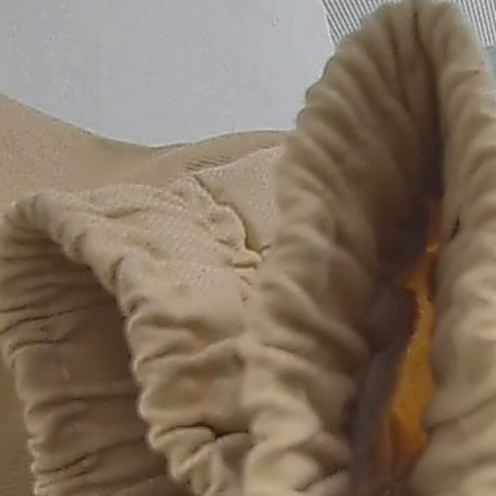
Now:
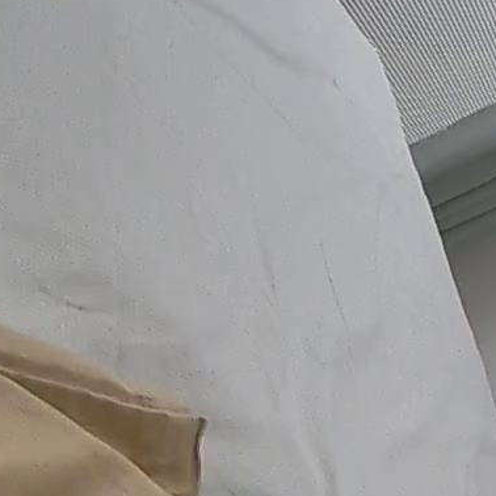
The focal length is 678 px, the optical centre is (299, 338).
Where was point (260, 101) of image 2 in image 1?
[188, 27]
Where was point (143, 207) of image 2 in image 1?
[44, 110]
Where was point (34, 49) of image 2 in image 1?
out of view
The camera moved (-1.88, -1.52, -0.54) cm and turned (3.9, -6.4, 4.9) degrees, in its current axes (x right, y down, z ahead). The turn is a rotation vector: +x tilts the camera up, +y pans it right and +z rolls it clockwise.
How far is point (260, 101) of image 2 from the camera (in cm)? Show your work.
Match in image 1: (188, 27)
Lens distortion: too large to triangulate
Estimated depth ≈ 58.4 cm
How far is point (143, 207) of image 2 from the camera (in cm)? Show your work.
Match in image 1: (44, 110)
Lens distortion: too large to triangulate
Estimated depth ≈ 35.2 cm
